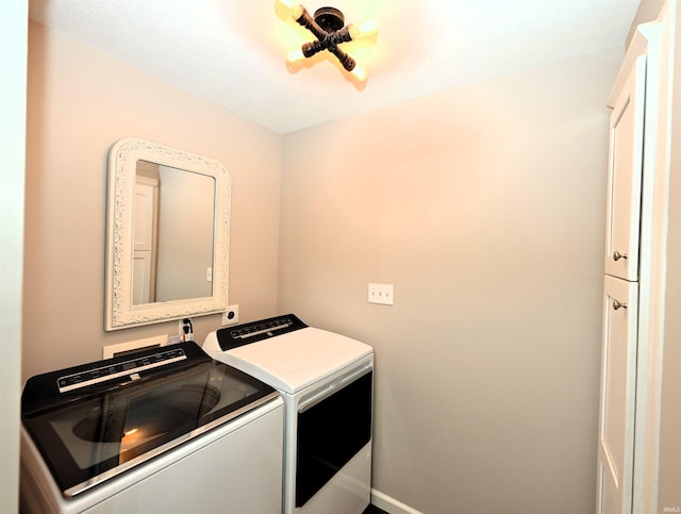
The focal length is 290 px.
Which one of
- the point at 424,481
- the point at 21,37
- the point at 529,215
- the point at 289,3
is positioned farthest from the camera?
the point at 424,481

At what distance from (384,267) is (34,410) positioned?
5.04ft

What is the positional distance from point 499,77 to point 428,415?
68.9 inches

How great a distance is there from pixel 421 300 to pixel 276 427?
933mm

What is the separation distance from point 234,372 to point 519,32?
1.85m

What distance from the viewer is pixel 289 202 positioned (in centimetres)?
214

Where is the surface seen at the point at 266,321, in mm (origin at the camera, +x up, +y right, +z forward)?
(-406, -462, 1841)

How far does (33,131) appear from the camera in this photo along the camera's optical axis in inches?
45.5

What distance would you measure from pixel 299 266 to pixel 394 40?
1.40 metres

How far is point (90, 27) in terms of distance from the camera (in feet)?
3.88

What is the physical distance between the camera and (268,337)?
5.57ft

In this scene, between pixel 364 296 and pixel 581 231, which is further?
pixel 364 296

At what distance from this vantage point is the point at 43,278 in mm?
1196

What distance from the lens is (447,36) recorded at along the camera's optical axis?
3.87ft

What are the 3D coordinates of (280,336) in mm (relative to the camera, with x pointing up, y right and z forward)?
(-472, -355, 1739)

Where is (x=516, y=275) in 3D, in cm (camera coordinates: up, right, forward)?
(-8, 81, 136)

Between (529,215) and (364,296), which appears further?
(364,296)

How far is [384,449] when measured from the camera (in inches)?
67.6

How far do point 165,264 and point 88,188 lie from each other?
1.54 feet

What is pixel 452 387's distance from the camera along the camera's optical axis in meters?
1.52

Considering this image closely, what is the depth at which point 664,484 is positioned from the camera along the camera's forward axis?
0.64 m

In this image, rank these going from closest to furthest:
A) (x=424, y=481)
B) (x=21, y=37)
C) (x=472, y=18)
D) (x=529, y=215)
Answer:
(x=21, y=37), (x=472, y=18), (x=529, y=215), (x=424, y=481)

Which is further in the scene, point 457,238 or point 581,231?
point 457,238
